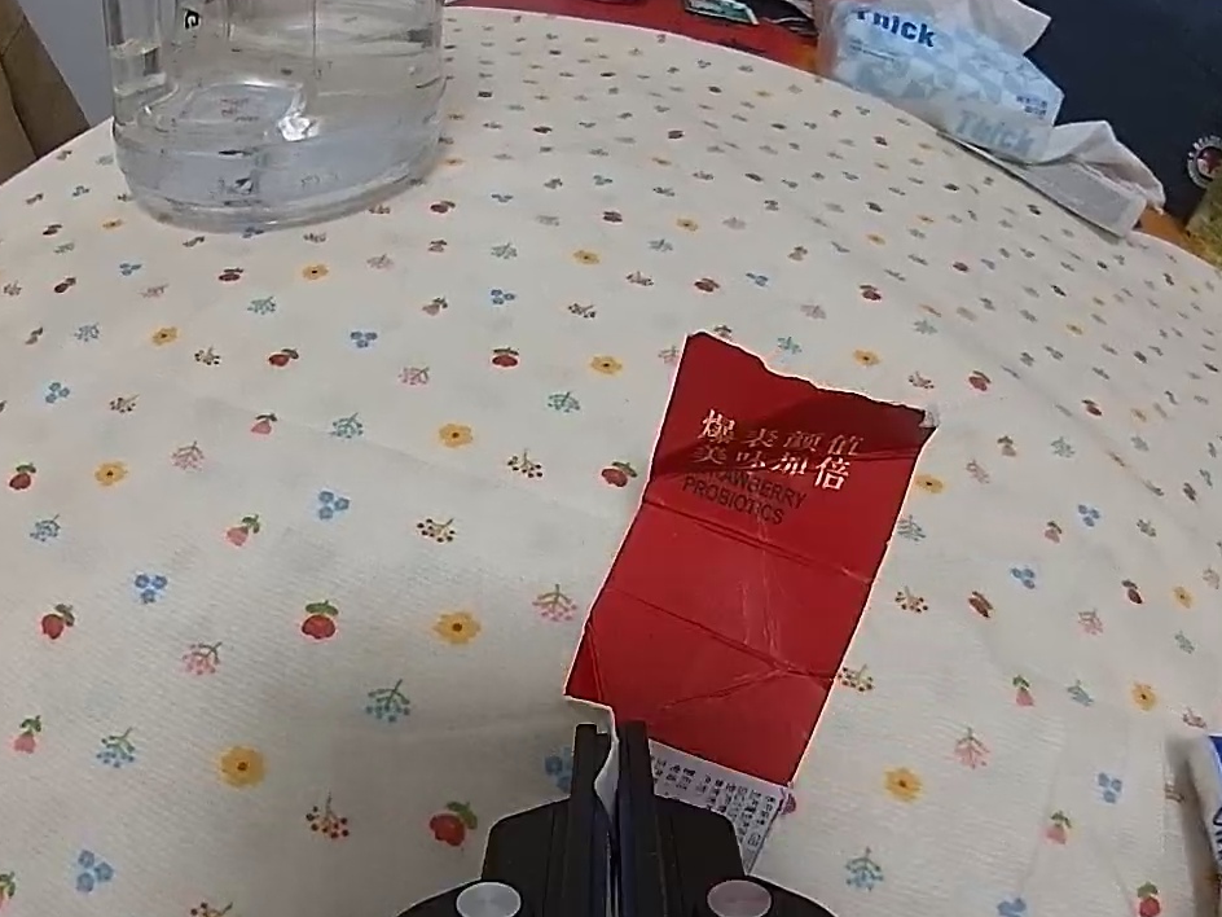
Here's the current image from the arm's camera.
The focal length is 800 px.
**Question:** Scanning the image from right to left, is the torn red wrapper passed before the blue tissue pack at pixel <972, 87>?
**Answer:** no

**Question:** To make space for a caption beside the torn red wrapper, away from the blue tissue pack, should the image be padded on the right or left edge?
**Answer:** left

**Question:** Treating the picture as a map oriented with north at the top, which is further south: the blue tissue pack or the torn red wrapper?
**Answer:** the torn red wrapper

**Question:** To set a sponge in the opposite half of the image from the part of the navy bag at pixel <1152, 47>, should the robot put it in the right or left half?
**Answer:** left

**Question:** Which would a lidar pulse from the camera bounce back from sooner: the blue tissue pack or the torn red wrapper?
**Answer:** the torn red wrapper

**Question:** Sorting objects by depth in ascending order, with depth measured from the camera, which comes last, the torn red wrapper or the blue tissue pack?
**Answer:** the blue tissue pack

